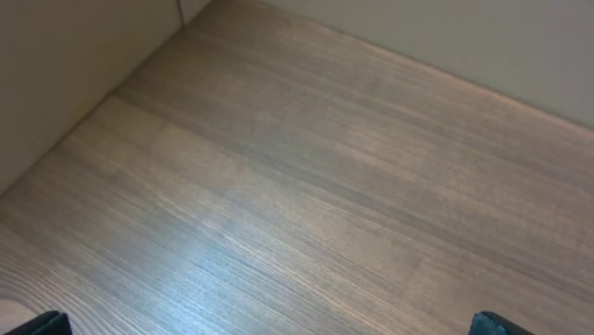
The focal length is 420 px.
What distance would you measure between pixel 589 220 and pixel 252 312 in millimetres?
396

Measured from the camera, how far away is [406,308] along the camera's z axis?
0.430 metres

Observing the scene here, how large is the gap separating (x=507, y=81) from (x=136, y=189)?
0.507 metres

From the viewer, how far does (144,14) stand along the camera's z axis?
1.910ft

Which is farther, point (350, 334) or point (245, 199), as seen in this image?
point (245, 199)

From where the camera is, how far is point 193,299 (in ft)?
1.407

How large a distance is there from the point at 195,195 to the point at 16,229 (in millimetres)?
214

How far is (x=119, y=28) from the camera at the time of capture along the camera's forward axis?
554mm

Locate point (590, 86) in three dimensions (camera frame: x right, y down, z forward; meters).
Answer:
(0.357, -0.098, 0.528)

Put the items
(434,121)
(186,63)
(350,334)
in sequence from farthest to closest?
(186,63), (434,121), (350,334)

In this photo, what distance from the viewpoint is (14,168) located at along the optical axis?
0.494 metres

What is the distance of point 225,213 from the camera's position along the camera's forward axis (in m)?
0.485

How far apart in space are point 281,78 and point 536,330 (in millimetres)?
432

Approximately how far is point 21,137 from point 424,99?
1.707 ft

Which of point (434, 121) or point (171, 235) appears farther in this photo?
point (434, 121)

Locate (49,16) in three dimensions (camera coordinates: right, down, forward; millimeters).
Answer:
(-277, -169, 454)

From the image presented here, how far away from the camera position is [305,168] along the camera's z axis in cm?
52.1

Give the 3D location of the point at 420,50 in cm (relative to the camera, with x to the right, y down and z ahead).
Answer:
(17.7, -16.8, 61.6)

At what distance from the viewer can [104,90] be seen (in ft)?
1.881

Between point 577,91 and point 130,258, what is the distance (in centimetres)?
58.0

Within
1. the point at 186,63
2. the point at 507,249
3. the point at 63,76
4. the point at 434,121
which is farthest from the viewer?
the point at 186,63

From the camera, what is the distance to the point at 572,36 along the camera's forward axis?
0.498 m
